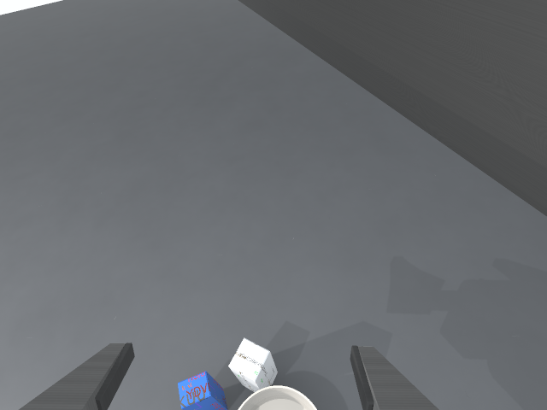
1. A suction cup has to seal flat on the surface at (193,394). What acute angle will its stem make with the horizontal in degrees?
90°
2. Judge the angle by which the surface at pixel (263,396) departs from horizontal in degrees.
87°
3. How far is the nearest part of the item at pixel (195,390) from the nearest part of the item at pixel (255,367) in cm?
1.7 centimetres
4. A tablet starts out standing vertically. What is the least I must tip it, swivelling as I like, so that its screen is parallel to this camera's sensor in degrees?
48°
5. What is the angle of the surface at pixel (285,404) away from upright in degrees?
89°
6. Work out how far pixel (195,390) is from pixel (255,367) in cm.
4.6 centimetres
